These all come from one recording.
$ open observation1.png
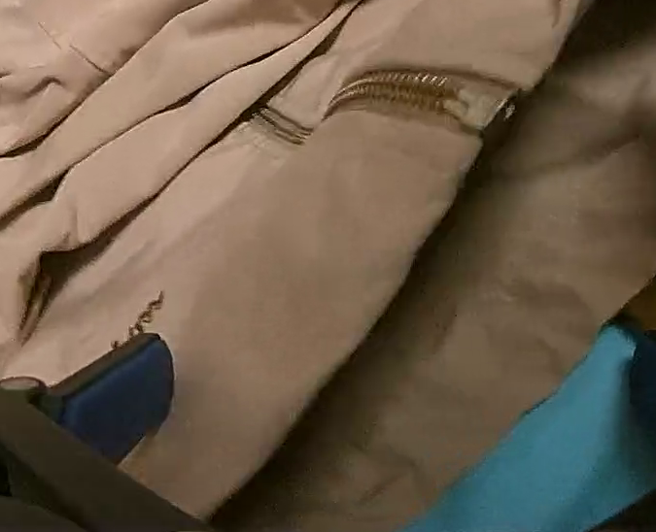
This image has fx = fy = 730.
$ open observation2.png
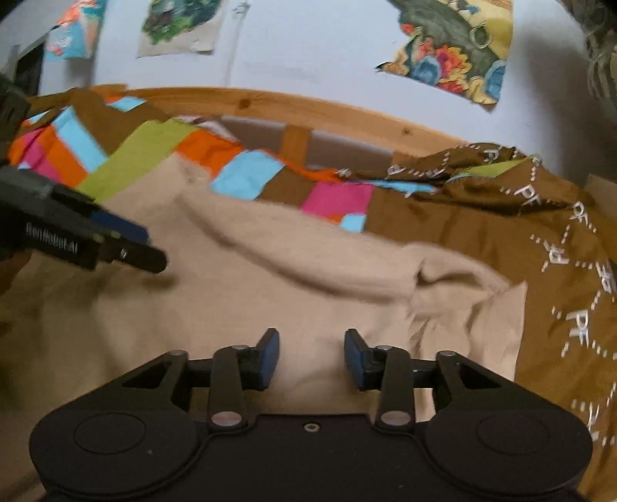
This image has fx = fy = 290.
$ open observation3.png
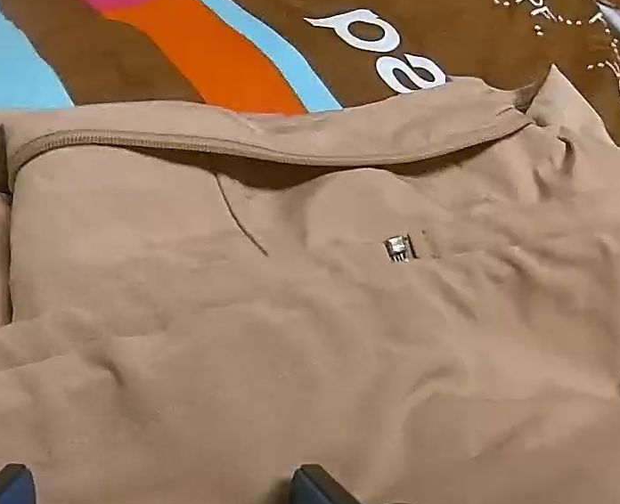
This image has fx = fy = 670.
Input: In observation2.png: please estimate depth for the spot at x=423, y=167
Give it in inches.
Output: 15.9 in.
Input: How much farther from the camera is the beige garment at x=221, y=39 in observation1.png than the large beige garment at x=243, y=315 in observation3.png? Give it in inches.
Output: 4.5 in.
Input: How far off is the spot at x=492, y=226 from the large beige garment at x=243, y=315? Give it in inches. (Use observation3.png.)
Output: 4.2 in.
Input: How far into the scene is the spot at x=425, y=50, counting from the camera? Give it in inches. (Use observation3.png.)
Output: 18.8 in.
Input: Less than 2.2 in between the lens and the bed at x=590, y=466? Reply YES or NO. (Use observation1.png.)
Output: NO.
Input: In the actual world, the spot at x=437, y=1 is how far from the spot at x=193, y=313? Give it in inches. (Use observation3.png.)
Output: 16.8 in.
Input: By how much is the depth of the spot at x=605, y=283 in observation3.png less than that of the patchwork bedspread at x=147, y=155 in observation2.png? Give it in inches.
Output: 5.5 in.
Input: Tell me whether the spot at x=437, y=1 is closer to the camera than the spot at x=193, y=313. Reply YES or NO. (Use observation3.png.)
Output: NO.
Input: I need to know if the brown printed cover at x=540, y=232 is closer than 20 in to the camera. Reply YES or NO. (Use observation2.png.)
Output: YES.
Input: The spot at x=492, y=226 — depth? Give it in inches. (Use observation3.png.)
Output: 9.2 in.
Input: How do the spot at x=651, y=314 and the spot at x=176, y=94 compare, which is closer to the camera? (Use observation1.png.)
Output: The spot at x=651, y=314.
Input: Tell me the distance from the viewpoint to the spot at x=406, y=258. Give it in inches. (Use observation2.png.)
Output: 8.2 in.
